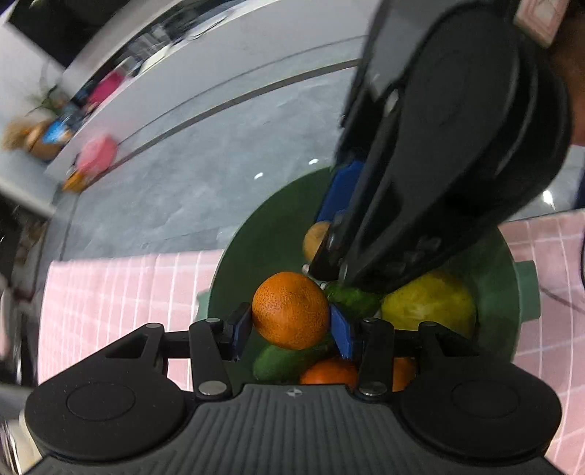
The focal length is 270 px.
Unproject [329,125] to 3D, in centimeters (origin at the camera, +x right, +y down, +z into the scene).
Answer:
(11.3, -39.6, 84.7)

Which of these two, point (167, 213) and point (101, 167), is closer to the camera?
point (167, 213)

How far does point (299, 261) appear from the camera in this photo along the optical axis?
22.1 cm

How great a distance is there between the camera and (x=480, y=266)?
0.446ft

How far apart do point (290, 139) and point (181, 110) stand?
0.879m

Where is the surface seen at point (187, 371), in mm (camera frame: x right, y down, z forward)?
(-109, 128, 241)

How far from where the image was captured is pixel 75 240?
1.461 meters

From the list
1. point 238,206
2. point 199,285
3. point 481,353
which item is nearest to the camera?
point 481,353

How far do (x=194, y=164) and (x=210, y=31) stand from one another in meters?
0.674

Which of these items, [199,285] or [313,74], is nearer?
[199,285]

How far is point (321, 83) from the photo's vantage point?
94.5 cm

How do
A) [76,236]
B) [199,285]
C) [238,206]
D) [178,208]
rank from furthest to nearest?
[76,236], [178,208], [238,206], [199,285]

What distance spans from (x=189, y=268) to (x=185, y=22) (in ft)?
5.124

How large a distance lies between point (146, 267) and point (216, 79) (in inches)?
52.68

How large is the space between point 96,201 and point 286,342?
1.909 metres

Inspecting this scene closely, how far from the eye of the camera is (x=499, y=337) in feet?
0.371

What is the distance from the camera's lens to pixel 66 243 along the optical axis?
5.118ft

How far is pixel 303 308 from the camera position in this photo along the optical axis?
139 mm

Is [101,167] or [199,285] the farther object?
[101,167]

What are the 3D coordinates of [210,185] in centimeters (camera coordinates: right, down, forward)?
(-31.9, -22.3, 98.0)

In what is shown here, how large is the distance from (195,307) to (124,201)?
132.4 centimetres

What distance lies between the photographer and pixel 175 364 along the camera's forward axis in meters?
0.250

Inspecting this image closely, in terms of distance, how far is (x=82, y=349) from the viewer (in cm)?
33.8
